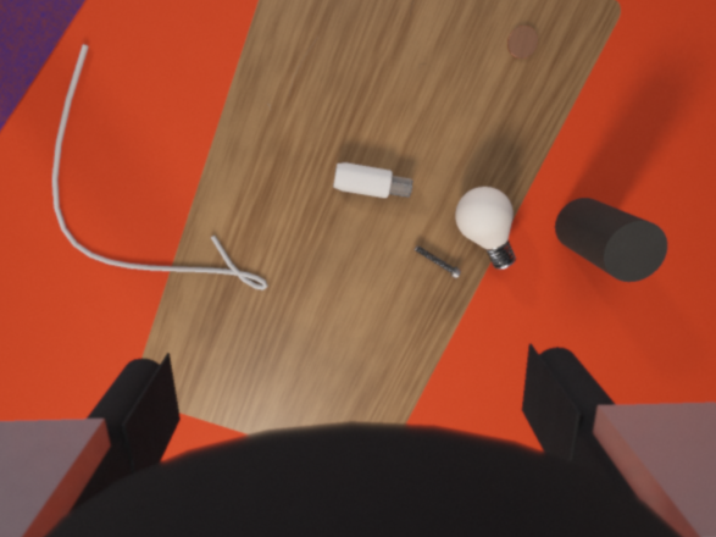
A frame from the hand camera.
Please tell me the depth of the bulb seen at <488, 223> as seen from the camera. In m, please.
Roughly 0.326 metres.
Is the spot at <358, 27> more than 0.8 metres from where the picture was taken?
no
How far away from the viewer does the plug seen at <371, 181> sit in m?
About 0.335 metres from the camera.
